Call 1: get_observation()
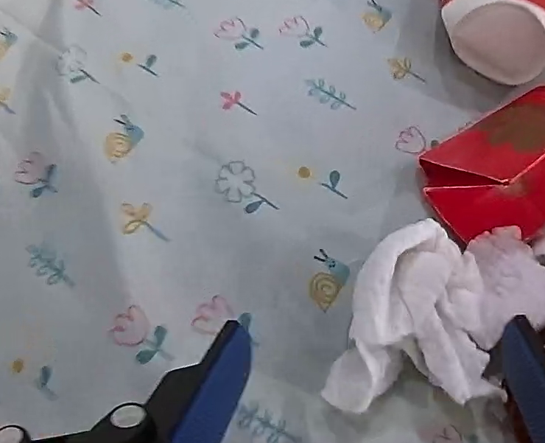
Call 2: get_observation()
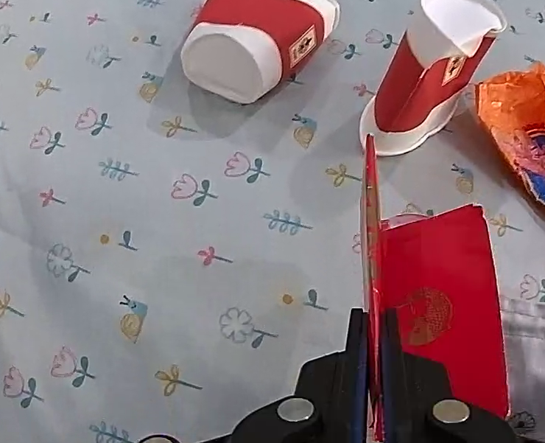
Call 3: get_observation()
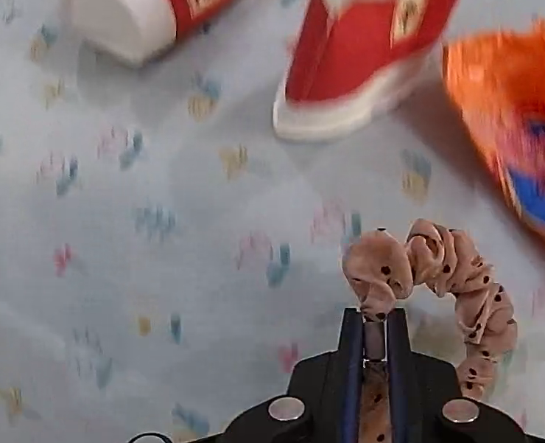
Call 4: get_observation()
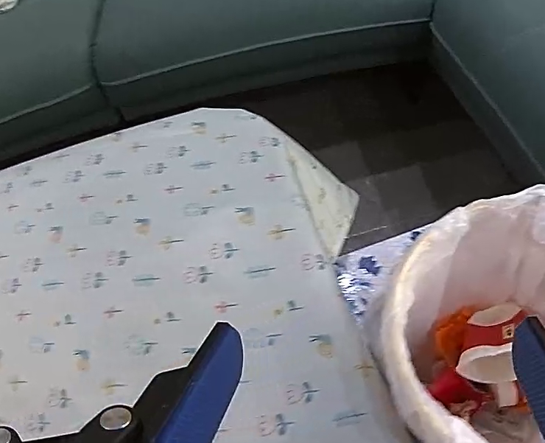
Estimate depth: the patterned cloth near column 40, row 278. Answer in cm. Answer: 38.6 cm
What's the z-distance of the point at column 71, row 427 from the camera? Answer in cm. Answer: 30.2 cm
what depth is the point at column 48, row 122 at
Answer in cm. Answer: 81.1 cm
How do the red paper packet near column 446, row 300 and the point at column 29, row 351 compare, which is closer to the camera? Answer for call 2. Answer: The red paper packet near column 446, row 300
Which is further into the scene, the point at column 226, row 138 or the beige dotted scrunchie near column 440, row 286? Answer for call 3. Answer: The point at column 226, row 138
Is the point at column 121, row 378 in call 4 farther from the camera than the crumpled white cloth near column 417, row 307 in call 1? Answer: Yes
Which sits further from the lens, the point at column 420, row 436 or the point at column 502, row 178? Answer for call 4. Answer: The point at column 502, row 178
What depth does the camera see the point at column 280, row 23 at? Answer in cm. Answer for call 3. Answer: 20.5 cm
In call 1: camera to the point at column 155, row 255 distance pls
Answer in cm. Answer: 16.2 cm
